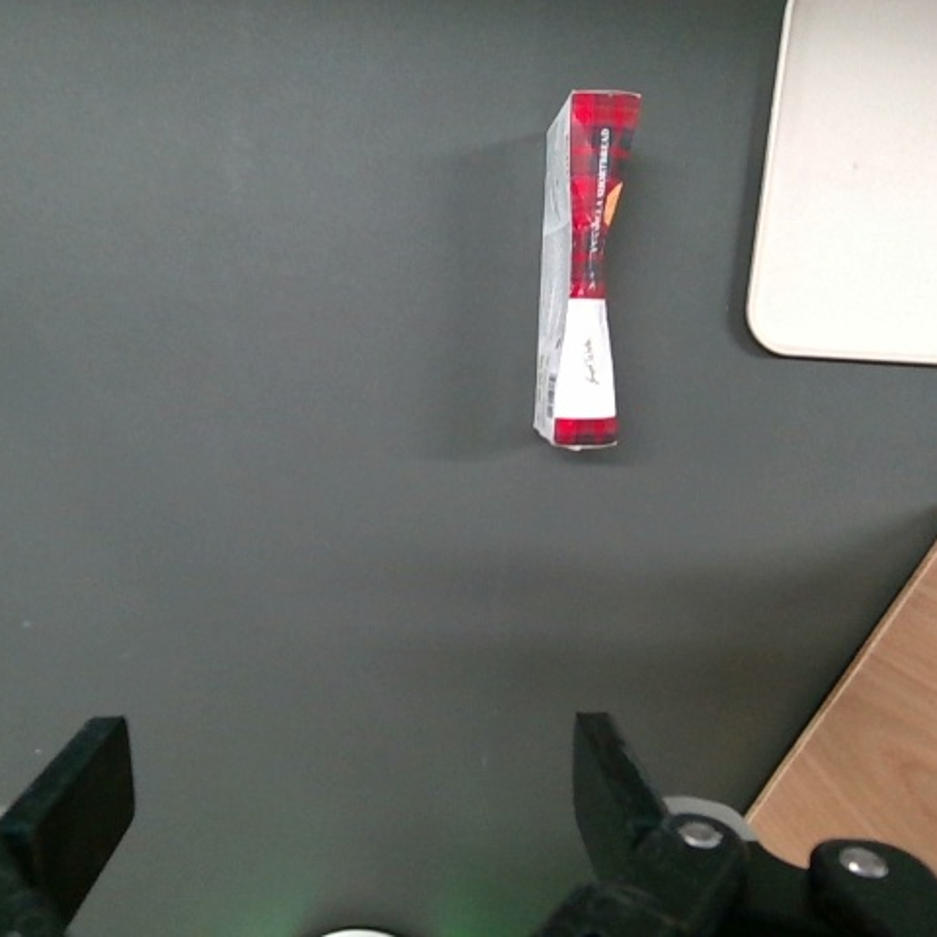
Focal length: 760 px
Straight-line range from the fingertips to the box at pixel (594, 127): 39.6 centimeters.
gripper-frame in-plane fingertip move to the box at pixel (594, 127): 12.6 centimeters right and 20.8 centimeters up.
